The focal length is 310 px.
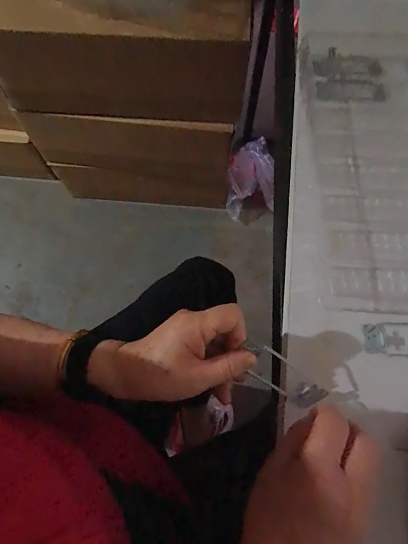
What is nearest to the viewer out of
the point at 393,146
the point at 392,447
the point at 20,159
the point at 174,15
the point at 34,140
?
the point at 392,447

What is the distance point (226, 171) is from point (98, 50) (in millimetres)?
482

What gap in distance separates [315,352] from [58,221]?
1157 millimetres

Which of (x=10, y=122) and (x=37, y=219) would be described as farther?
(x=37, y=219)

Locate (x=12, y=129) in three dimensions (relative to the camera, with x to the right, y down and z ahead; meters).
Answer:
(-0.665, -0.495, 1.080)

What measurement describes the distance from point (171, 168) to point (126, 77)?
0.33m

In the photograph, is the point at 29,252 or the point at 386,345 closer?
the point at 386,345

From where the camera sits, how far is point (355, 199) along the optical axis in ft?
1.36

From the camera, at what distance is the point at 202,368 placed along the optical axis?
0.28 meters

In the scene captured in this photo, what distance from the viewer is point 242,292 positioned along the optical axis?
1.15m

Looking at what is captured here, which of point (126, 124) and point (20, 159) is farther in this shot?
point (20, 159)

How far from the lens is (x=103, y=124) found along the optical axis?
89.5cm

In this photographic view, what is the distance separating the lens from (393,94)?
471 millimetres

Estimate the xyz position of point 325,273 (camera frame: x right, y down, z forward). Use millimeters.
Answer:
(148, 2, 381)

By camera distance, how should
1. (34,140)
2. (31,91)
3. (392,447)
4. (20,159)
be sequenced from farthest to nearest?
(20,159)
(34,140)
(31,91)
(392,447)

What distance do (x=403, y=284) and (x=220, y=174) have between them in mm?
767

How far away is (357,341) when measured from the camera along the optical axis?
35.3cm

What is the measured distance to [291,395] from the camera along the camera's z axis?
1.074 ft

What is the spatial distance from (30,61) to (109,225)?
0.60 meters

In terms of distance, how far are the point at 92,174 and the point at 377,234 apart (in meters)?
1.00

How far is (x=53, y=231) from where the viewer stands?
1.23m

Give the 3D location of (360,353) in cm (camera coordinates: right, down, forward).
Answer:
(17.5, 9.1, 34.9)

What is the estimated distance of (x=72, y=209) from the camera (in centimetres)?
122.9
